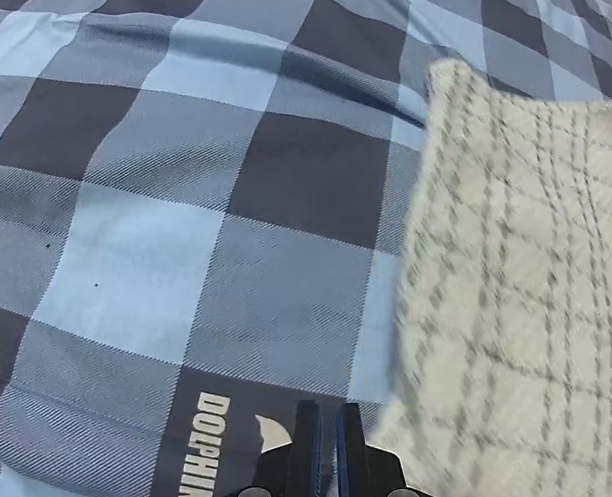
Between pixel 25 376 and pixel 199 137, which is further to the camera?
pixel 199 137

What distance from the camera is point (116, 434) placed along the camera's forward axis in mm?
156

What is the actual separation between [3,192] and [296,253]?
16.4 centimetres

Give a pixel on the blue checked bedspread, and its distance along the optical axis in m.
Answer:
[131,155], 0.209 m

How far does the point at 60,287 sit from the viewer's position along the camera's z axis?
17.7 cm

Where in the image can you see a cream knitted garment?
(585, 299)

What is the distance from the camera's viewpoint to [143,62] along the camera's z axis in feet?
0.779

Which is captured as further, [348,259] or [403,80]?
[403,80]

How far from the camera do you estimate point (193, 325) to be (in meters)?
0.184

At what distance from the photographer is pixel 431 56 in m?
0.295

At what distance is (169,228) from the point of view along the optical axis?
0.199 m

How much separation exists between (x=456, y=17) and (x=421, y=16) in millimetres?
45

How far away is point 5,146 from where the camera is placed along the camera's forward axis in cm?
19.6

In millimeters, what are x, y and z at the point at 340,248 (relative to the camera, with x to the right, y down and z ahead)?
(17, 0, 213)

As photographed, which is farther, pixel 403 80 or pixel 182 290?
pixel 403 80

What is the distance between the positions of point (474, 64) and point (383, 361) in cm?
25.6

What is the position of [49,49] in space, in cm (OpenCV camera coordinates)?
(-17.4, -14.1, 22.9)

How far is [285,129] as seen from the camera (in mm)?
235

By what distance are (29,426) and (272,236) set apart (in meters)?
0.148
